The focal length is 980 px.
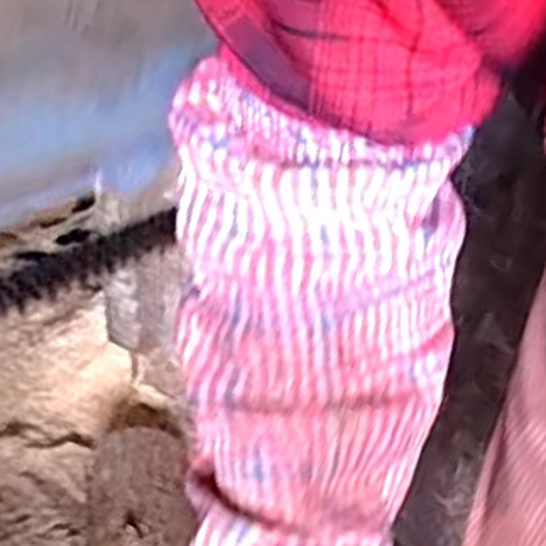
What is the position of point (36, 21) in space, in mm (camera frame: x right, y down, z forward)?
(-110, -118, 480)

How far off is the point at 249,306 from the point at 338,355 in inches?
1.55

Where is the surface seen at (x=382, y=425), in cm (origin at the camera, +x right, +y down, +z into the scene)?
(4.4, 6.0, 38.0)

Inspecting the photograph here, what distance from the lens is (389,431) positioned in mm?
387

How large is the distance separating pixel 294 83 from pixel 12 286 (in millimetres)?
391

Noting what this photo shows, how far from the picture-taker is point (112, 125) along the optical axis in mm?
446

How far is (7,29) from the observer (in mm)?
471

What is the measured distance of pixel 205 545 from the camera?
0.38 m

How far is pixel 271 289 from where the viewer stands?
360 millimetres

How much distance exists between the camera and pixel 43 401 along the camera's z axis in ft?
5.54

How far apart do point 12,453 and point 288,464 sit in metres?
1.31

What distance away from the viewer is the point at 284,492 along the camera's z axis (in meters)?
0.38

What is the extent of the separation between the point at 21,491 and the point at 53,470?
0.191 ft

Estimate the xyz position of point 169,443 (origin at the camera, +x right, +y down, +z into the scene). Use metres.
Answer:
(-0.150, 0.252, 1.442)

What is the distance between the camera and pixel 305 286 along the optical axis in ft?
1.18

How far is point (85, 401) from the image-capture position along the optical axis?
1684 mm

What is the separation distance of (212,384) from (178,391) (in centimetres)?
124.0
